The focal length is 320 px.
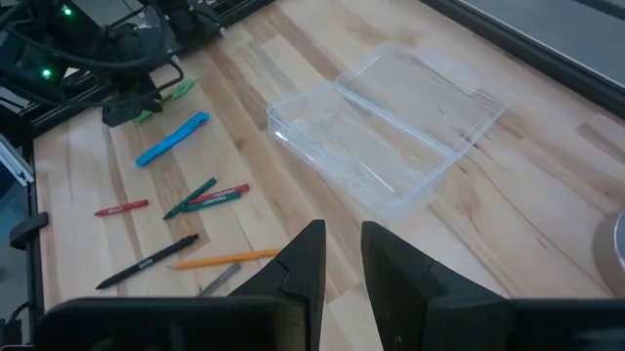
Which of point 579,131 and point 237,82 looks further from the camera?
point 237,82

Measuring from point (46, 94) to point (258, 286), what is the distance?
0.447 metres

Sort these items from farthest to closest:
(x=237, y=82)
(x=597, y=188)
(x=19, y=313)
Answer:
(x=237, y=82)
(x=19, y=313)
(x=597, y=188)

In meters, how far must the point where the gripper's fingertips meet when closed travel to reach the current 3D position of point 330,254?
0.265

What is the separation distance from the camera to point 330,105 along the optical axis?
1.555 feet

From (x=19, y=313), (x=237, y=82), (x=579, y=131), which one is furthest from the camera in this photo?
(x=237, y=82)

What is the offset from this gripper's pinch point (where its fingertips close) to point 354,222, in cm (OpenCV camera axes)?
(3.9, 3.5, 26.9)

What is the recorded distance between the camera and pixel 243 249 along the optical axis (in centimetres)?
39.1

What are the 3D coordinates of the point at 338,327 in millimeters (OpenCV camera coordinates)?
(26, 154, 327)

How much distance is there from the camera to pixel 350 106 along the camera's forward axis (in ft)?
1.529

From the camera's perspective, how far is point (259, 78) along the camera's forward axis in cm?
53.9

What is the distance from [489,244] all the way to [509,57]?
28.4 centimetres

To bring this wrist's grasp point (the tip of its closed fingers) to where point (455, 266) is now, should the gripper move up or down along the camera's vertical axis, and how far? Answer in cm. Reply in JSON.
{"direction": "down", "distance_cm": 7.5}

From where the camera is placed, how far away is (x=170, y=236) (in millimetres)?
422

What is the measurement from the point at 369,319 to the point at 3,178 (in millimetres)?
661

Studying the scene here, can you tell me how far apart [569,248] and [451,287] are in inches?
13.71

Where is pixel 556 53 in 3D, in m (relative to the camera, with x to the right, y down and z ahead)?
(0.323, -0.167, 0.418)

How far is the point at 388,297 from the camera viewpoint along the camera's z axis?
0.258ft

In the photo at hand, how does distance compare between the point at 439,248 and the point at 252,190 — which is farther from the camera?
the point at 252,190

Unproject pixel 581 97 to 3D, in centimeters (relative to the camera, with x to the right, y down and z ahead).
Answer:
(33.6, -10.0, 39.4)

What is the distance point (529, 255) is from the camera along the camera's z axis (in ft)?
1.054

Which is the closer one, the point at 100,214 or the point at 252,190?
the point at 252,190

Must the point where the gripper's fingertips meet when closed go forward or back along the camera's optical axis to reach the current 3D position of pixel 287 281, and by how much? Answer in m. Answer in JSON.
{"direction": "back", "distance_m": 0.045}

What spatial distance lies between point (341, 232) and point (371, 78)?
24.9 cm

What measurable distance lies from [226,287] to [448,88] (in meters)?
0.395

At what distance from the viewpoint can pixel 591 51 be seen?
1.391 ft

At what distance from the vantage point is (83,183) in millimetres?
505
